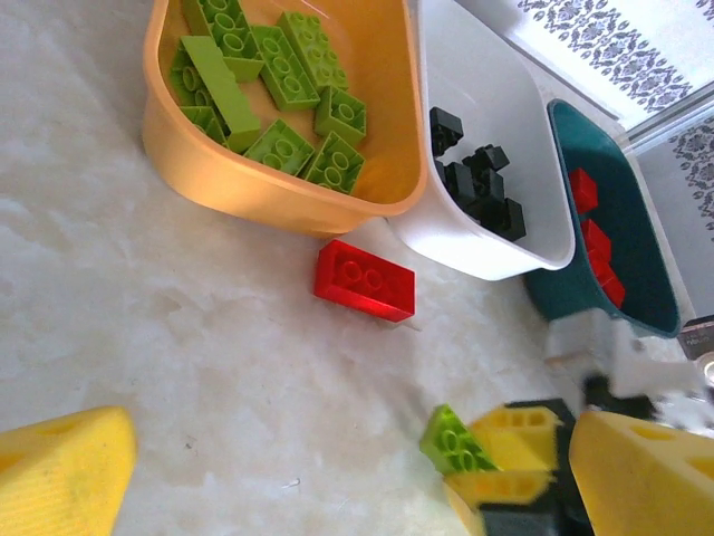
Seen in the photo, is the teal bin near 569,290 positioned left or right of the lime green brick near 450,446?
right
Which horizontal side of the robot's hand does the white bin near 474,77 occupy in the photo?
right
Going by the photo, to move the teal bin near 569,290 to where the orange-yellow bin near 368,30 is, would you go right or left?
left
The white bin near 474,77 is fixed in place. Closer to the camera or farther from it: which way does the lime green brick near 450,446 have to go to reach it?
farther
